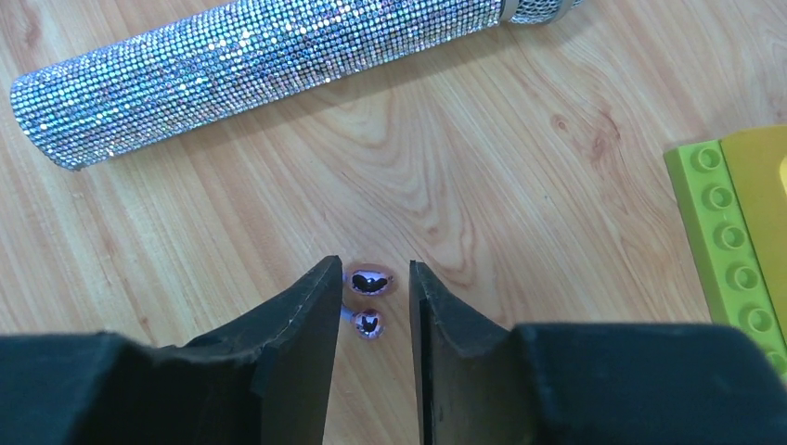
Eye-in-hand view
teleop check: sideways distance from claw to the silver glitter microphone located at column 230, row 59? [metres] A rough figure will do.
0.05 metres left
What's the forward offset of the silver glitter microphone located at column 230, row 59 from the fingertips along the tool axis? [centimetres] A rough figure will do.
about 6 centimetres
